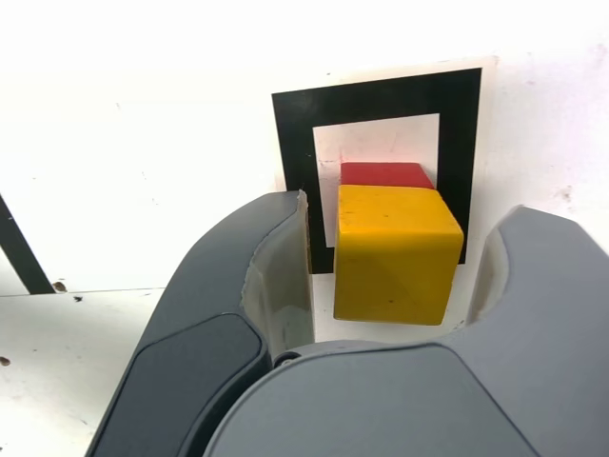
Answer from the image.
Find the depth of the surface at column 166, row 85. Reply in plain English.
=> The photo places the surface at column 166, row 85 at a depth of 18.1 cm.
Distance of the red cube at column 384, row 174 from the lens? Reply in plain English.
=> The camera is separated from the red cube at column 384, row 174 by 17.4 cm.
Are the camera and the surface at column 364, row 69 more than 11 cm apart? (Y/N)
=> Y.
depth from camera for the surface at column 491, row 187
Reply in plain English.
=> The surface at column 491, row 187 lies at roughly 19.3 cm from the camera.
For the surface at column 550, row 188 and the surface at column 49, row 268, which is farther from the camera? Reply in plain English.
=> Seen from the camera, of the surface at column 550, row 188 and the surface at column 49, row 268 the further one is the surface at column 49, row 268.
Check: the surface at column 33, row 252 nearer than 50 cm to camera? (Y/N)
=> Y.
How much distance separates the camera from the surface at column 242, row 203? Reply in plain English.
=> The surface at column 242, row 203 lies at roughly 20.8 cm from the camera.
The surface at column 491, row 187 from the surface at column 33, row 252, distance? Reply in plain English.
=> The actual distance between the surface at column 491, row 187 and the surface at column 33, row 252 is close to 27.7 cm.
